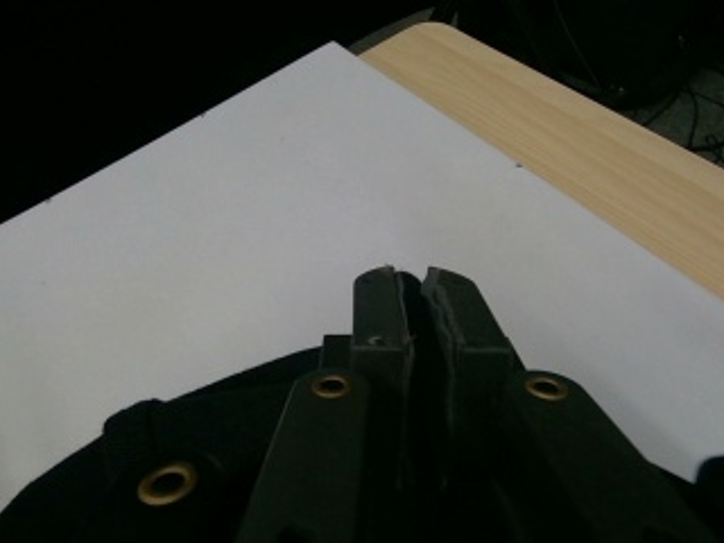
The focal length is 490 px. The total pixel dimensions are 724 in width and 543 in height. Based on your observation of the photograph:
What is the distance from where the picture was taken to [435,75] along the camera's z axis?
0.388 metres

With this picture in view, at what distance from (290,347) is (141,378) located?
79mm

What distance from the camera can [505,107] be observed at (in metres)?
0.355

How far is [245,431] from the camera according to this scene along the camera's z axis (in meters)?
0.070

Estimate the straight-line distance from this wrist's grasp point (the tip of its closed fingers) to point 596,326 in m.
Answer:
0.152

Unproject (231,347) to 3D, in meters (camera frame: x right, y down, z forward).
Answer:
(-0.067, 0.039, 0.252)

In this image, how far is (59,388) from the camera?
0.839 ft

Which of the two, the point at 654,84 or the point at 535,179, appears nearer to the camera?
the point at 535,179

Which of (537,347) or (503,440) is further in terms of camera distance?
(537,347)

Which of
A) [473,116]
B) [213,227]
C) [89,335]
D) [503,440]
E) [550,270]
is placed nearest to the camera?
[503,440]

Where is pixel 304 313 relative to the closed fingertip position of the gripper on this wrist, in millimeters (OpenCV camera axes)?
(-39, 15, 144)

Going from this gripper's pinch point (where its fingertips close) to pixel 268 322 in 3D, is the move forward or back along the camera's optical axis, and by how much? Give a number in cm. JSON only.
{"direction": "forward", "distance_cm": 14.5}

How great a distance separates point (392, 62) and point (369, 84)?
0.207 feet

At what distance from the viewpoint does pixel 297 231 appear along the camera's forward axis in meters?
0.290

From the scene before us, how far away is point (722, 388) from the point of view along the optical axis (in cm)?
20.3

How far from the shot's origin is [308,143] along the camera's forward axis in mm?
334

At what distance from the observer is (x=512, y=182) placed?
0.932 feet

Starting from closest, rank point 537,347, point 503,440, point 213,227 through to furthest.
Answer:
point 503,440
point 537,347
point 213,227

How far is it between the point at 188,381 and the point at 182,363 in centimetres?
1.2

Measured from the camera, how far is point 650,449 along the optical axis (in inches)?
7.63

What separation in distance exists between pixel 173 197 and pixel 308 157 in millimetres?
94

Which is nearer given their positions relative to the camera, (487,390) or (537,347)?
(487,390)

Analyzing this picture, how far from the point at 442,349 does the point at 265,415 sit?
0.105 ft

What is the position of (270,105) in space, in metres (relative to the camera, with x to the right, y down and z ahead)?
(-0.068, -0.124, 0.365)

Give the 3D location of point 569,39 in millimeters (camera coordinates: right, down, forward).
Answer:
(498, -559, 1178)

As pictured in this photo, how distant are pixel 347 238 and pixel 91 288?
0.156 m

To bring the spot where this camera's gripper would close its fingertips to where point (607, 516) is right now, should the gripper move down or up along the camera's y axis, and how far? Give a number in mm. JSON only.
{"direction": "down", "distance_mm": 18}
